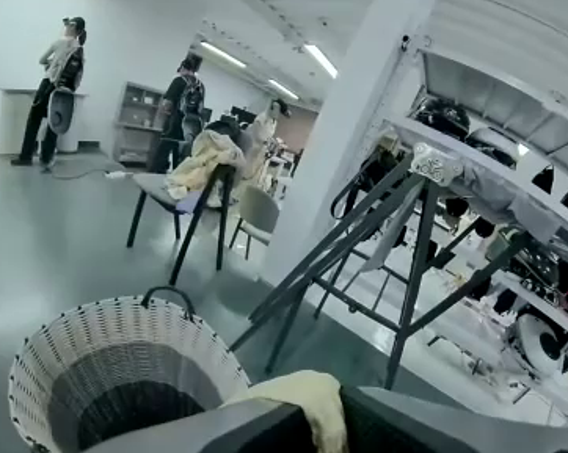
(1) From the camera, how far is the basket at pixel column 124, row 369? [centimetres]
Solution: 50.6 cm
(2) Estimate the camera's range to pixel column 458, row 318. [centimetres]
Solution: 109.2 cm
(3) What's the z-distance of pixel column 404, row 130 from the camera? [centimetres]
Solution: 112.6 cm
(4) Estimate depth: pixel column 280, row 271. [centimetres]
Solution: 138.0 cm
